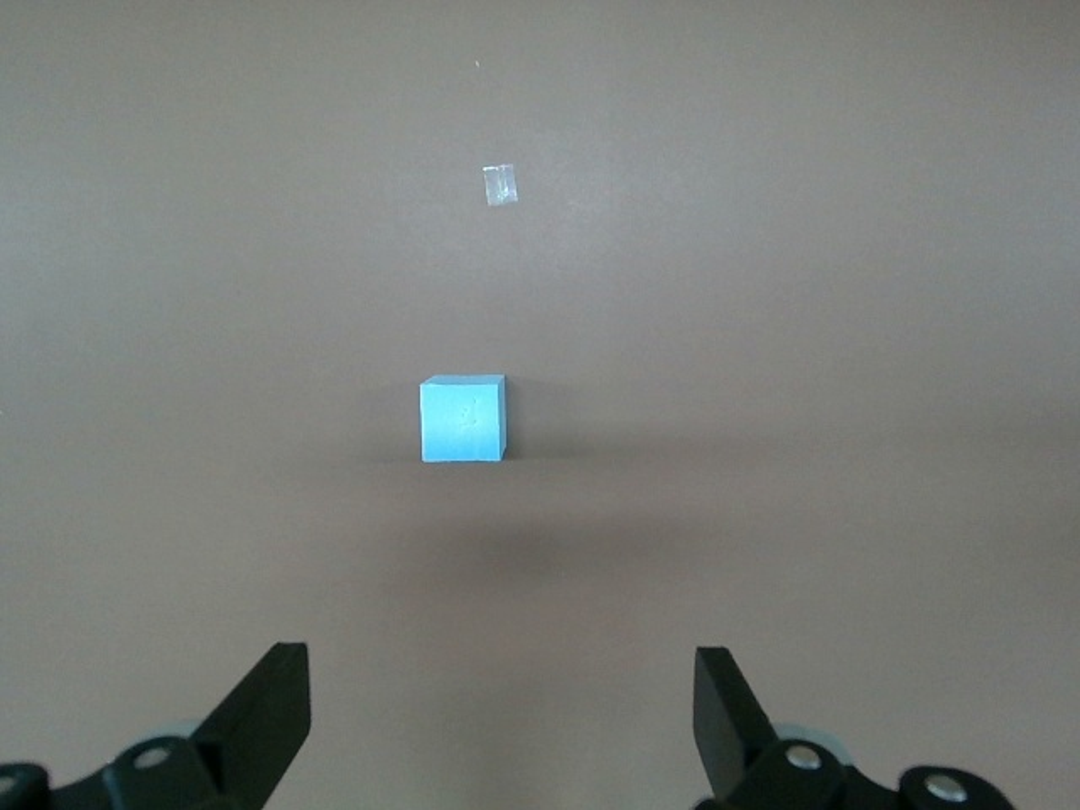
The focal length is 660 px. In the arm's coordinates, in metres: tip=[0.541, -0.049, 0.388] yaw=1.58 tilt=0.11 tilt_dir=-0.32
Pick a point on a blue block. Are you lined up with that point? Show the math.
Blue block: at (463, 405)
Spot straight below the gripper: (549, 398)
Gap right in the image ≈ -0.063 m
Gap up in the image ≈ 0.005 m
Image right, in the arm's axes = (cos(yaw), sin(yaw)) = (cos(1.58), sin(1.58)) = (-0.009, 1.000)
Image up, in the arm's axes = (-sin(yaw), cos(yaw)) = (-1.000, -0.009)
Move = gap right × image right + gap up × image up = -0.063 × (-0.009, 1.000) + 0.005 × (-1.000, -0.009) = (-0.004, -0.063) m
Target = tip + move = (0.541, -0.049) + (-0.004, -0.063) = (0.537, -0.112) m
Length of the move = √((-0.004)² + (-0.063)²) = 0.063 m
Lined up (within 0.02 m)? 0.063 ≥ 0.02, so no
